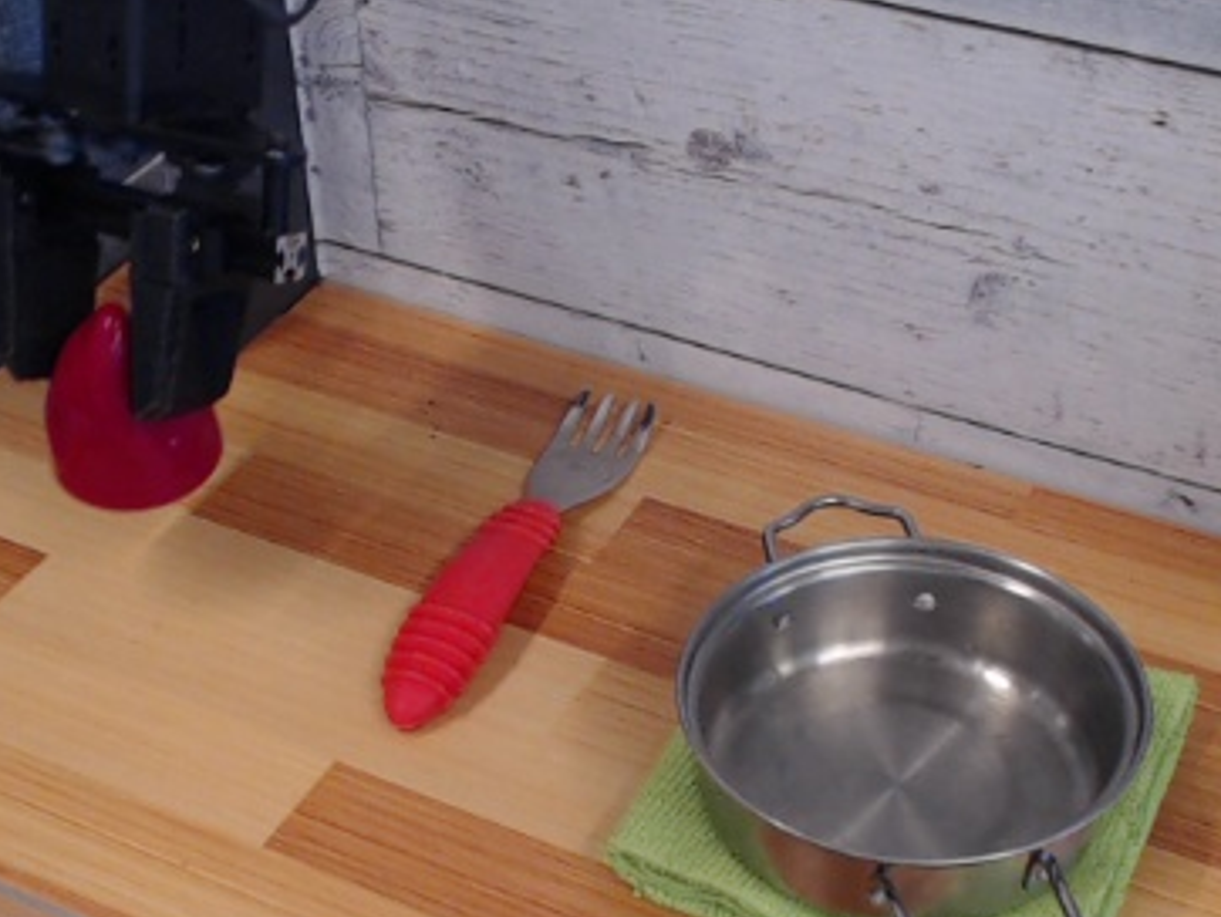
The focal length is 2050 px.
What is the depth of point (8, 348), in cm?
48.2
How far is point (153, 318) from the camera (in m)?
0.454
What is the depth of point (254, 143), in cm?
43.9
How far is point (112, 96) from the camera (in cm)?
44.4
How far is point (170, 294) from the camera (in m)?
0.449
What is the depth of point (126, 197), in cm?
46.0
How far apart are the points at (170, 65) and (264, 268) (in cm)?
5.0
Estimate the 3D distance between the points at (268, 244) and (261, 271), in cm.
0.6
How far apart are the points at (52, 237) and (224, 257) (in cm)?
5.6
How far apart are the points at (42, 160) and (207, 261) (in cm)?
5.7
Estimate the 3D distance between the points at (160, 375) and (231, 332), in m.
0.024
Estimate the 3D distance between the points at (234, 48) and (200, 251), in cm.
5.2
